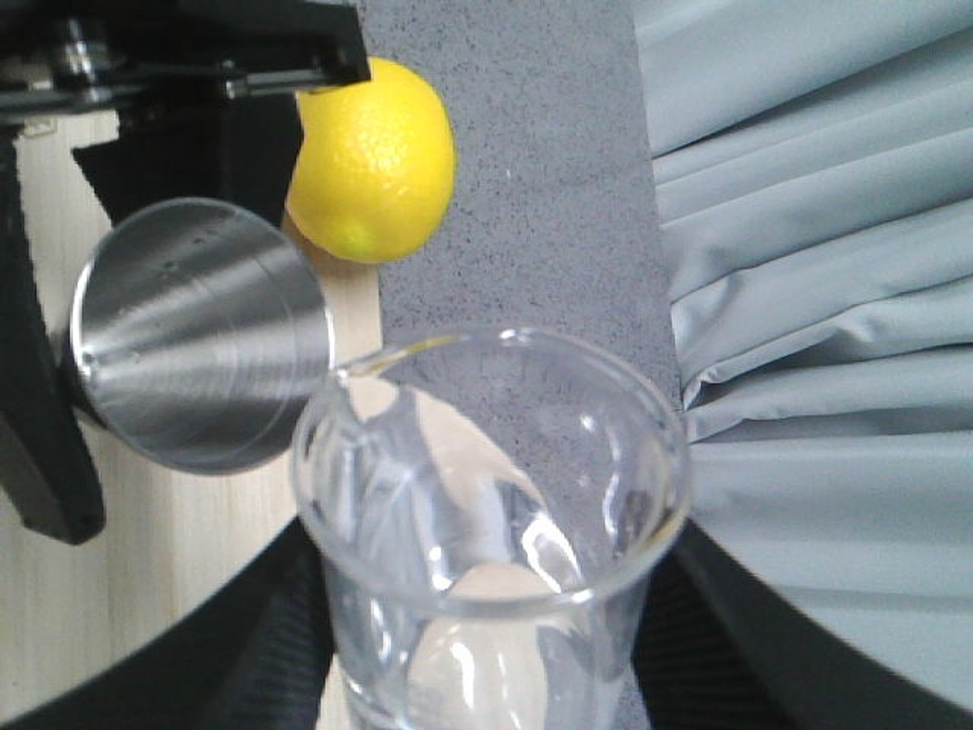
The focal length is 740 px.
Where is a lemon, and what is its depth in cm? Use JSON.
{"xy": [370, 193], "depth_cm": 25.3}
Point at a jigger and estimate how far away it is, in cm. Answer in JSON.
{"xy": [198, 341], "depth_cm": 14.0}
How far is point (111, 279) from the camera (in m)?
0.122
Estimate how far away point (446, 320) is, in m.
0.386
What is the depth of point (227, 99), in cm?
14.1
